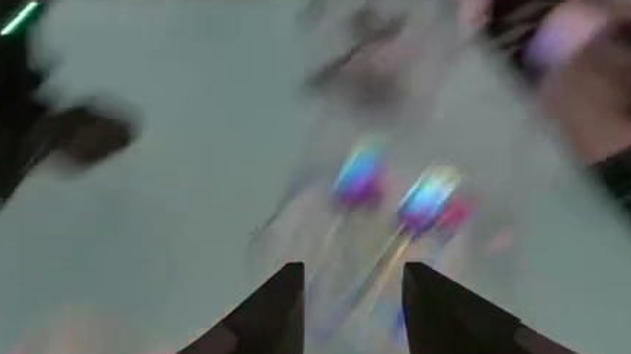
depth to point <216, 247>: 37.7 cm
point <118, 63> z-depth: 50.4 cm
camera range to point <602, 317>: 39.9 cm
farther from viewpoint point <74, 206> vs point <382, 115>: Point <382, 115>
